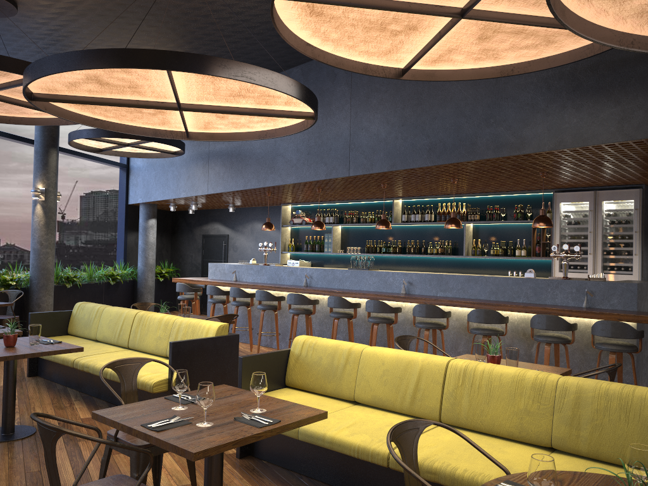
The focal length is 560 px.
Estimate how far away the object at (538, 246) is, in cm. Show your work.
Endpoints: (538, 233), (538, 257)
Real size: about 36.4 cm
Size in pixels = 257 - 233 = 24 px
Depth = focal length * real size / size in pixels = 560 * 36.4 / 24 = 849.3 cm
